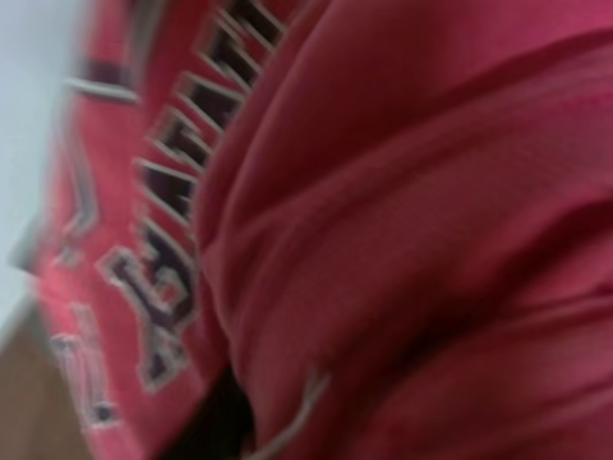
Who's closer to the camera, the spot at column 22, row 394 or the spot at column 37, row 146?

The spot at column 37, row 146, I think.

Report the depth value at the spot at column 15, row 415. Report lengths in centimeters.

Roughly 33 centimeters from the viewpoint.

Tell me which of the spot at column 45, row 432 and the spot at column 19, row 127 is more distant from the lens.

The spot at column 45, row 432, I'd say.

